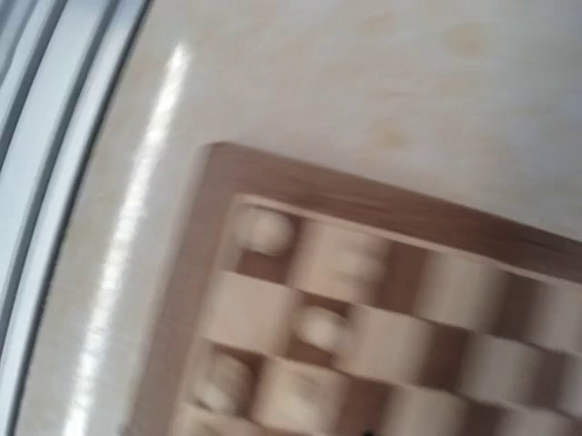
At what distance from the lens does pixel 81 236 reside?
0.219 m

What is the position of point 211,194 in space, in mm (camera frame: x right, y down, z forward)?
(-33, -10, 199)

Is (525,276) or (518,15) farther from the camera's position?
(518,15)

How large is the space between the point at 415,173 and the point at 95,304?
0.172m

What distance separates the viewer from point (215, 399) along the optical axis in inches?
7.59

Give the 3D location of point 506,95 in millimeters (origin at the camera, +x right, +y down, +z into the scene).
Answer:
(121, -68, 237)

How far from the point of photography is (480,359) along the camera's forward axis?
200 millimetres

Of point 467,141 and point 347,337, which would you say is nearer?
point 347,337

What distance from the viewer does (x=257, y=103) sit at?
0.228 meters

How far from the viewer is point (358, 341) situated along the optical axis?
0.648 ft

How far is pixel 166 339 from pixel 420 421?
0.392 feet

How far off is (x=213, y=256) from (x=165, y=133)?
0.070 meters

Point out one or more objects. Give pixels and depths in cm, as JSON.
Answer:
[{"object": "board", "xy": [364, 204], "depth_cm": 20.2}]

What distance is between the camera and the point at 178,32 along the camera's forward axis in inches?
8.96

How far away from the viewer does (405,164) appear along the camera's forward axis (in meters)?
0.230

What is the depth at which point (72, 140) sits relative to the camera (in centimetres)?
22.1

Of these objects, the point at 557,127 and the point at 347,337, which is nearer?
the point at 347,337

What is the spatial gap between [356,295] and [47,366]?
15.7 cm
